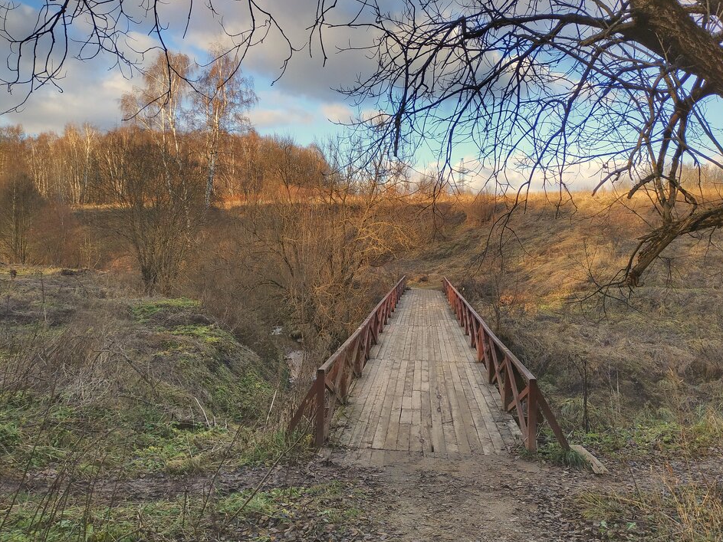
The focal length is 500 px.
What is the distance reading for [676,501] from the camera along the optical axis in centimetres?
339

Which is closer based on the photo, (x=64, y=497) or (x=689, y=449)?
(x=64, y=497)

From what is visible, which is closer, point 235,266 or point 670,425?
point 670,425

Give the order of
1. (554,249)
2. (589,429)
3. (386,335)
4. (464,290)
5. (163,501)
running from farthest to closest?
(554,249)
(464,290)
(386,335)
(589,429)
(163,501)

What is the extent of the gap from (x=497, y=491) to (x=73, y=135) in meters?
54.4

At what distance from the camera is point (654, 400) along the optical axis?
10.2m

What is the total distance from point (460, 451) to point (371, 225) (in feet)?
35.6

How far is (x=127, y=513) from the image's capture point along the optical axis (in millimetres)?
3272

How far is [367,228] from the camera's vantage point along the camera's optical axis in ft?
52.4

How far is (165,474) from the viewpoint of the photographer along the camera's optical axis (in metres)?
4.42

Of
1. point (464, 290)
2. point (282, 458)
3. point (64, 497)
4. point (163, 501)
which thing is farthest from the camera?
point (464, 290)

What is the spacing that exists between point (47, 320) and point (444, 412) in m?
7.50

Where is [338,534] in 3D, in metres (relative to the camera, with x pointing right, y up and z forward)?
(-0.17, -1.90, 3.55)

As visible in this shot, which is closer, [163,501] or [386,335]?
[163,501]

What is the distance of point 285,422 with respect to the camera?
5.39m

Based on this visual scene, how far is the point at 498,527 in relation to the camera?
378cm

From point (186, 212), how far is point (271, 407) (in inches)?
467

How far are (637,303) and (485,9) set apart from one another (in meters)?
17.2

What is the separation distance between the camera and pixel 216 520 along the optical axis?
133 inches

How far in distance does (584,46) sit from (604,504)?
340cm

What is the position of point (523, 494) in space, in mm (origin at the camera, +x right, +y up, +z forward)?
(1433, -1988, 4440)

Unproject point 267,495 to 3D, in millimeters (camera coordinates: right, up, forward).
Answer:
(-768, -1825, 3994)

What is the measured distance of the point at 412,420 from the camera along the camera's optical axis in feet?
21.8
